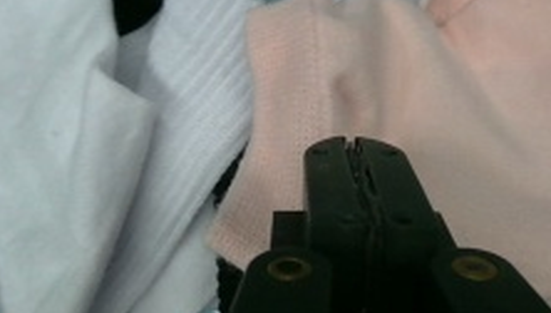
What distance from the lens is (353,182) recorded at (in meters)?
0.090

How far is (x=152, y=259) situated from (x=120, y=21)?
0.229ft

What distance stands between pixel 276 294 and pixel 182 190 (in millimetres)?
85

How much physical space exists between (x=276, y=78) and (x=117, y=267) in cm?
7.3

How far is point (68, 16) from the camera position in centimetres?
16.1

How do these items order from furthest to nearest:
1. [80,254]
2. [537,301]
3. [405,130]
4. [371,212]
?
1. [80,254]
2. [405,130]
3. [371,212]
4. [537,301]

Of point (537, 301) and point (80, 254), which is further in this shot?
point (80, 254)

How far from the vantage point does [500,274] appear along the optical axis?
6.8cm

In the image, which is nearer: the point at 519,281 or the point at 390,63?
the point at 519,281

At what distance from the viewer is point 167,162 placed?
0.144 meters

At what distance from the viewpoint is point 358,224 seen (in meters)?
0.078

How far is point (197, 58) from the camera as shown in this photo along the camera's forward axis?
140 millimetres

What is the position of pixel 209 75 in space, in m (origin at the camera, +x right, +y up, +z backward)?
(-0.017, 0.021, -0.141)

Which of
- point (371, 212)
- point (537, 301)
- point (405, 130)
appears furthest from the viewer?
point (405, 130)

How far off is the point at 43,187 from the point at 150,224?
0.031m

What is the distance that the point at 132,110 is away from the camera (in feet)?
0.436

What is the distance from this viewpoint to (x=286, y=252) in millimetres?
75

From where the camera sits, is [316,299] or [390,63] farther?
[390,63]

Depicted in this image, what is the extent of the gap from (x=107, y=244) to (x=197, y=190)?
0.087 ft

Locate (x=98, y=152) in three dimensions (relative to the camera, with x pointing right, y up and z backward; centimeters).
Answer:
(-4.3, 0.1, -13.4)

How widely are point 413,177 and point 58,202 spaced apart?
0.324ft

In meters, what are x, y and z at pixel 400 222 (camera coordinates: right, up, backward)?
(0.019, -0.010, -0.079)

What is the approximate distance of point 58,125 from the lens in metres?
0.148
